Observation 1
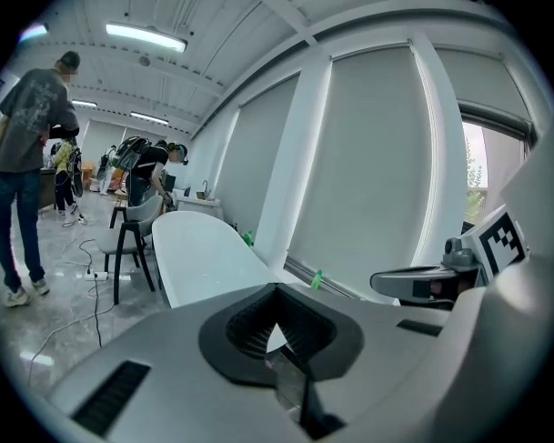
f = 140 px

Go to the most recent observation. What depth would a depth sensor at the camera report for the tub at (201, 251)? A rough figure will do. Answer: around 110 cm
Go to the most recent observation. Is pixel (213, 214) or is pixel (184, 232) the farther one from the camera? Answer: pixel (213, 214)
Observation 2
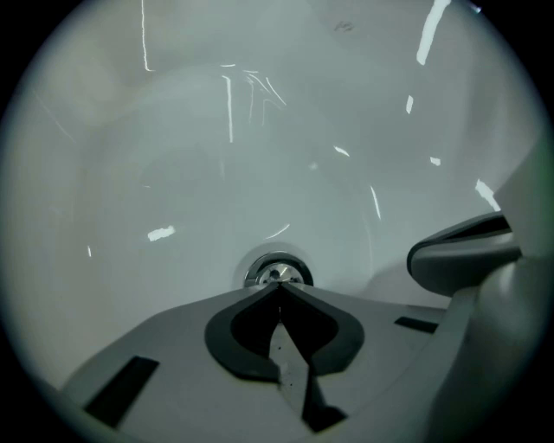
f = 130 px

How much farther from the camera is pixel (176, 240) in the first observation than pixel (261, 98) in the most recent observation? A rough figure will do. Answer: 72 cm
